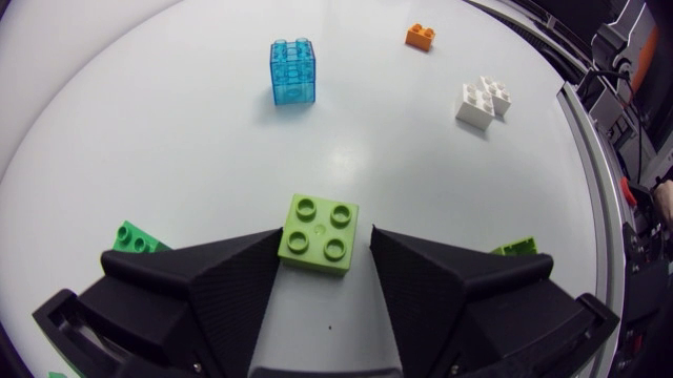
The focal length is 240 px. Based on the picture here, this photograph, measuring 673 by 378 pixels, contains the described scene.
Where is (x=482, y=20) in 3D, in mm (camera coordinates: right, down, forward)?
(395, -380, 414)

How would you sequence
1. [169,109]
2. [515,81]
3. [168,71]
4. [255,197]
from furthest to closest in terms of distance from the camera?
[515,81], [168,71], [169,109], [255,197]

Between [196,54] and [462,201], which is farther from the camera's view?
[196,54]

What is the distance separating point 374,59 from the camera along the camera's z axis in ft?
0.732

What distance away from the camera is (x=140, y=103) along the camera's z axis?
7.10 inches

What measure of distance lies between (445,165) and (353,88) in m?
0.096

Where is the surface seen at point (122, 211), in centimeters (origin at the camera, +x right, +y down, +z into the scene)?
(-14.0, 2.8, 11.8)

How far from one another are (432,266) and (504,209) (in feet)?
0.391

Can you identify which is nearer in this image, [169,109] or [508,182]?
[508,182]

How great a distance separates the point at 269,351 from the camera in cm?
8.6

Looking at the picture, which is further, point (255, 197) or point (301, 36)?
point (301, 36)

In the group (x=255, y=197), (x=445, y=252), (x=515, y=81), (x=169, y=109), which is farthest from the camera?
(x=515, y=81)

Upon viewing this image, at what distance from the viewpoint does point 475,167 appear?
150 millimetres

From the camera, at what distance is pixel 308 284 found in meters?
0.106

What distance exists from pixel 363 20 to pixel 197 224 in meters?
0.325

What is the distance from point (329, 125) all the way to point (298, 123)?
0.073ft

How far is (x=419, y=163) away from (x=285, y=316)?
0.122 meters

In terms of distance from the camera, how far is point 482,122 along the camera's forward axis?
0.552 feet

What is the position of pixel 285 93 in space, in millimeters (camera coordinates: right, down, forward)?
(-29, -56, 167)

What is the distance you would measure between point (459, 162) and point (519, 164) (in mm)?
71

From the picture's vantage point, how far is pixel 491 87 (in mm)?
176

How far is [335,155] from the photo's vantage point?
0.492 ft

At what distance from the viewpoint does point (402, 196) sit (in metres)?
0.135
